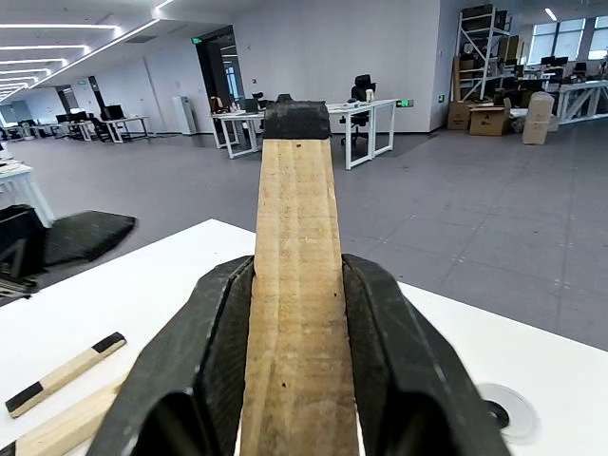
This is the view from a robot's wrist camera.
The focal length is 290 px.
camera to the spot at x=62, y=339 distance pls
(in cm) Answer in a sentence. The camera depth at the spot at x=62, y=339 is 42.6 centimetres.
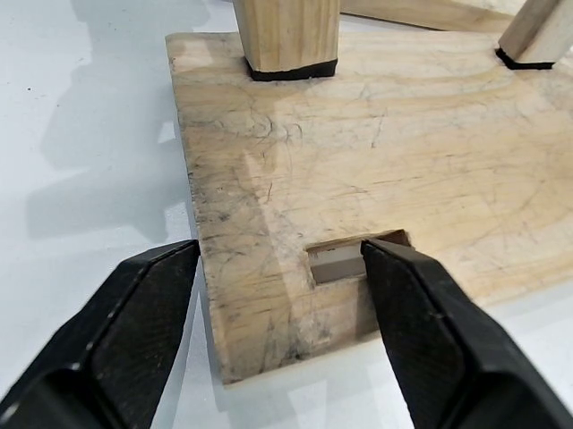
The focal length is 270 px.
camera to the spot at x=193, y=386 distance pls
(in cm) Answer in a sentence. The camera depth at the spot at x=193, y=386 is 9.3 centimetres.
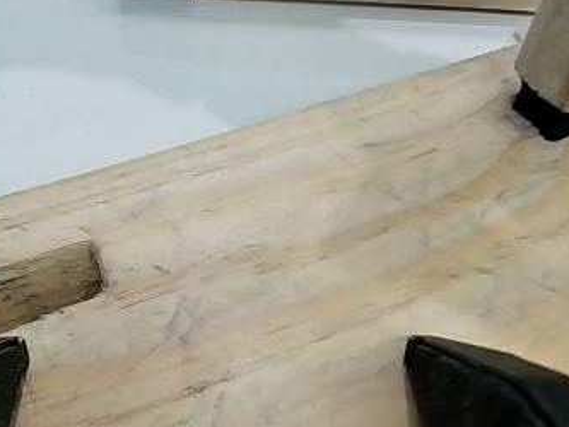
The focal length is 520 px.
camera to the spot at x=361, y=402 distance pls
(in cm) Answer in a sentence. The camera depth at the spot at x=361, y=402 is 9.3 centimetres.
